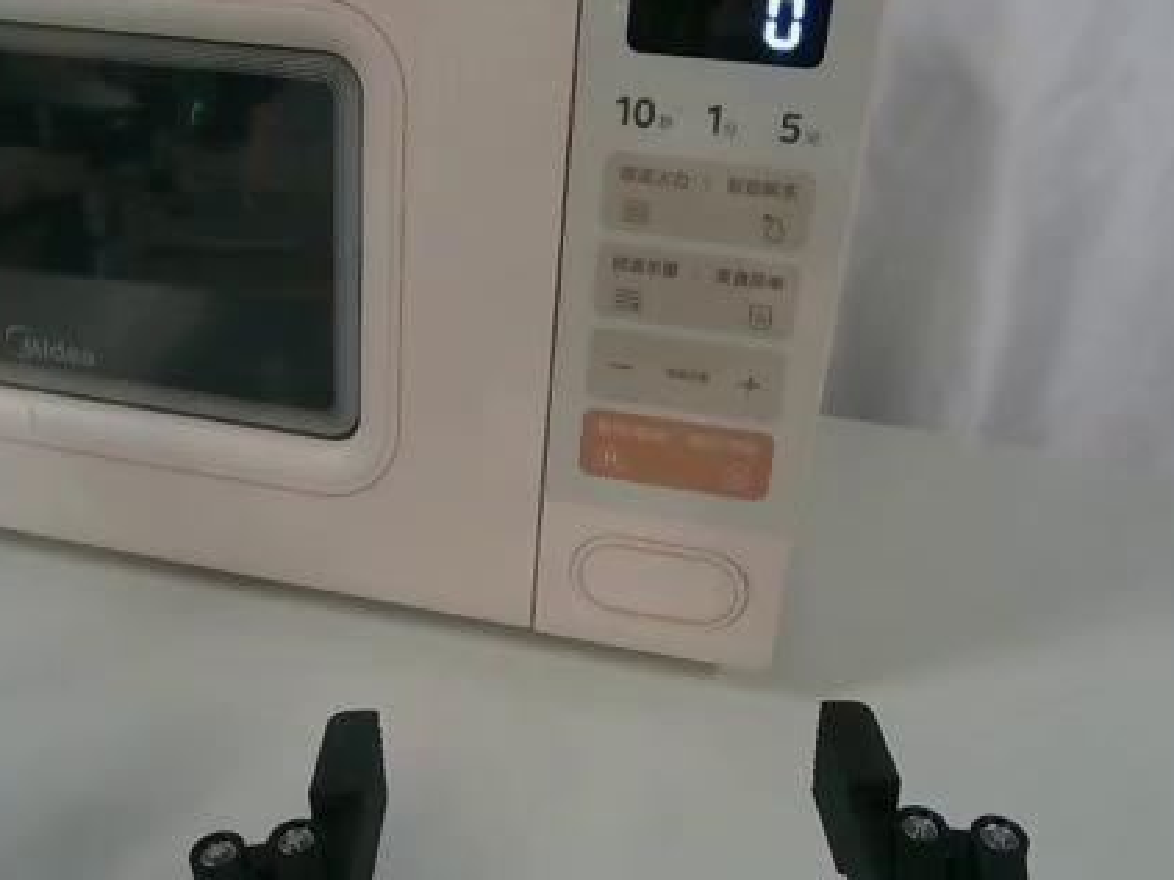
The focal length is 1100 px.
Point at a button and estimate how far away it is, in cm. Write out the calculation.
Position in the image: (650, 578)
Endpoints: (571, 567), (744, 595)
Size in the image = sqrt((744 - 571)**2 + (595 - 567)**2) = 175 px
Physical size ~ 5.6 cm
Distance from the camera = focal length * physical size / size in the image = 1100 * 5.6 / 175 = 35.2 cm
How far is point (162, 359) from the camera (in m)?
0.369
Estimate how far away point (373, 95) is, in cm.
31.6
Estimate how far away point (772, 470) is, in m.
0.331
